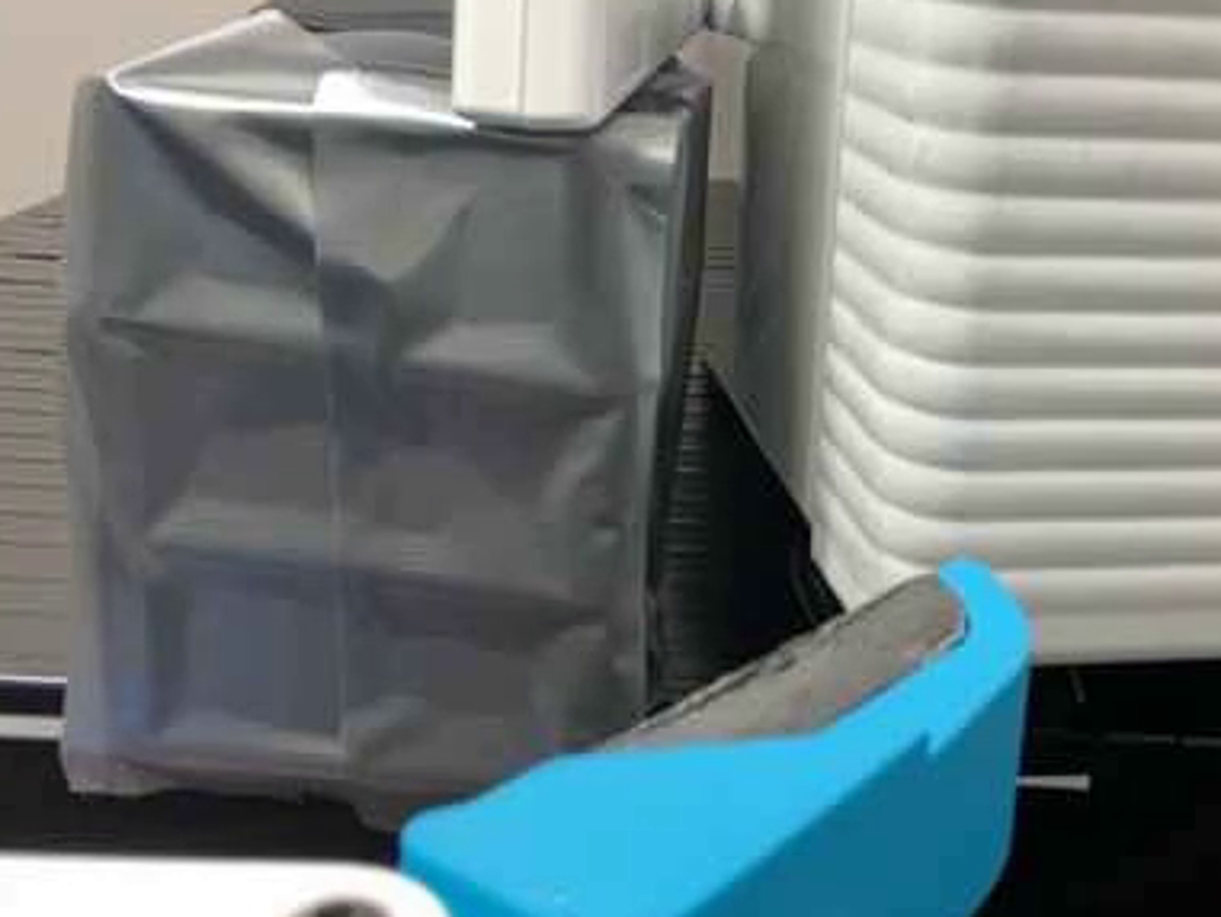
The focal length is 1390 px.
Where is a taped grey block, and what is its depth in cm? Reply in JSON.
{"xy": [373, 456], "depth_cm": 21.2}
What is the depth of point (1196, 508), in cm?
19.7
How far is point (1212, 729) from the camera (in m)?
0.271
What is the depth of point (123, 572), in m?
0.221
